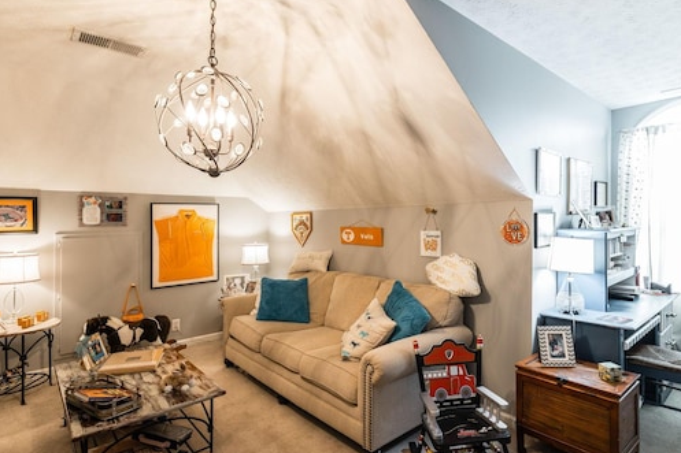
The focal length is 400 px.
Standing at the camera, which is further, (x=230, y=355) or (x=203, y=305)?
(x=203, y=305)

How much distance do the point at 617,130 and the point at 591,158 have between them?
0.65 meters

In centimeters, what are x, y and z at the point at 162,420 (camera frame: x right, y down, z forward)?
(-118, 131, 277)

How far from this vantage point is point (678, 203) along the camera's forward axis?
3.52 meters

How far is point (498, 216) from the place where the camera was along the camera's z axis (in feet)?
9.68

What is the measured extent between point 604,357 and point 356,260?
237 cm

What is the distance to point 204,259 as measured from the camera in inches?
198

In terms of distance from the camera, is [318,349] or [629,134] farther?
[629,134]

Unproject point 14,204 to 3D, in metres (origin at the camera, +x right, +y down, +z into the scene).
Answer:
(-2.99, -0.20, 3.93)

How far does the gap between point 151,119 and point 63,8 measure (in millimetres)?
1477

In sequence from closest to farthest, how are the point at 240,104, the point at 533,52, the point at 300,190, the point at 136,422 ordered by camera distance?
the point at 136,422, the point at 533,52, the point at 240,104, the point at 300,190

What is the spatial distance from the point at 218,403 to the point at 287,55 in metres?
2.76

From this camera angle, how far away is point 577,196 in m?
3.29

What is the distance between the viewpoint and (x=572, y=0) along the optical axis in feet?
6.56

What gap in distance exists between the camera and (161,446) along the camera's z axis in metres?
2.50

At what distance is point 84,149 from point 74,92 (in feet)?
2.40

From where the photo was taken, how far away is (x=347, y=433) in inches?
101

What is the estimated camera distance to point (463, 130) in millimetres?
2567

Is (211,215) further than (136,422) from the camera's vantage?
Yes

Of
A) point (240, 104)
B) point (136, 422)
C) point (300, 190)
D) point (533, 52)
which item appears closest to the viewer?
point (136, 422)

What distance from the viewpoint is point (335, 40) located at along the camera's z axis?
2.47 m

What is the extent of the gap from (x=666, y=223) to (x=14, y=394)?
6.08m

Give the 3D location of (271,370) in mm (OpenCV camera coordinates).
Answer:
(-559, 1198, 3372)
